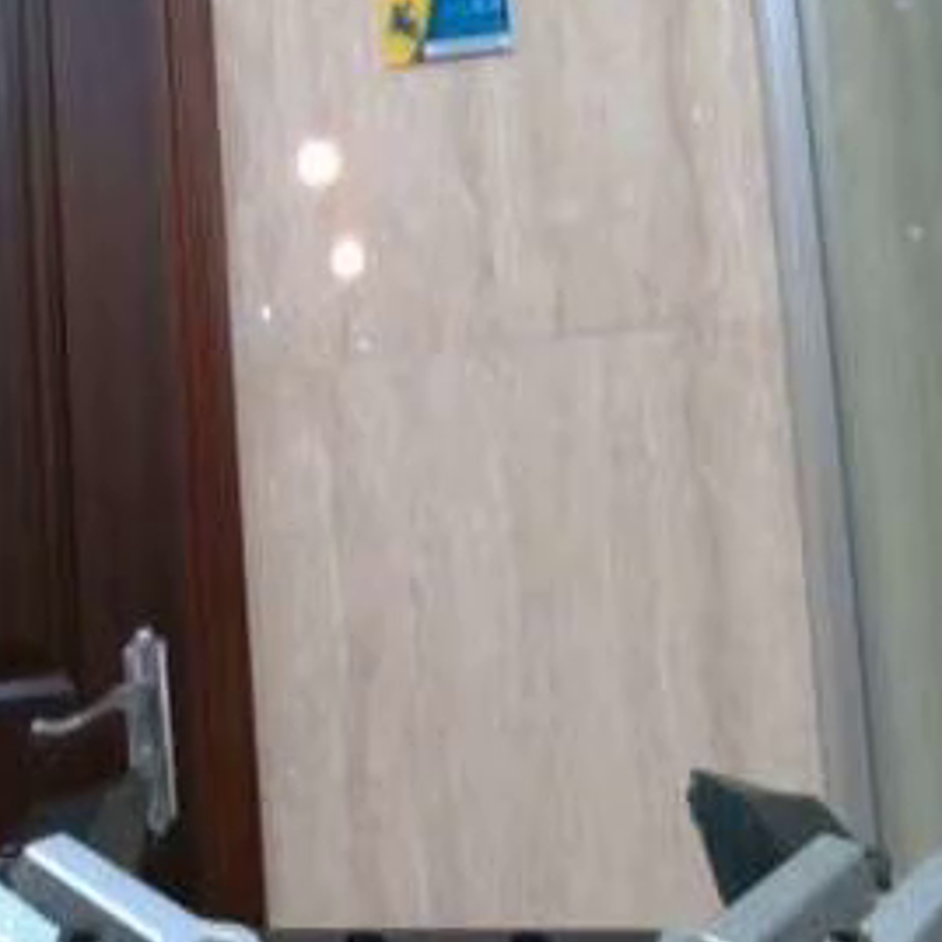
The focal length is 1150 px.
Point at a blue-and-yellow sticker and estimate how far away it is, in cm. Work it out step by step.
Location: (449, 15)
Edge pixels: (383, 25), (509, 11)
Span in the image = √((509 − 383)² + (25 − 11)²) = 127 px
True span ≈ 12.0 cm
Depth = focal length × true span / span in the image = 1150 × 12.0 / 127 = 108.7 cm
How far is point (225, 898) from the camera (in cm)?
101.4
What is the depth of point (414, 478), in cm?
105.9
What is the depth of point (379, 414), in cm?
106.5
